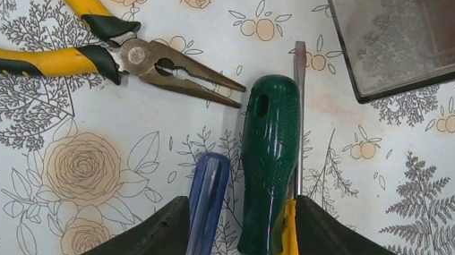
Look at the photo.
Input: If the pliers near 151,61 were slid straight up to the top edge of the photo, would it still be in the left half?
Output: yes
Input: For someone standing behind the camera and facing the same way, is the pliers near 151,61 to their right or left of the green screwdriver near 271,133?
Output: left
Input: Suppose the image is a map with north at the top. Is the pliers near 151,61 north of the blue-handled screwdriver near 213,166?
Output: yes
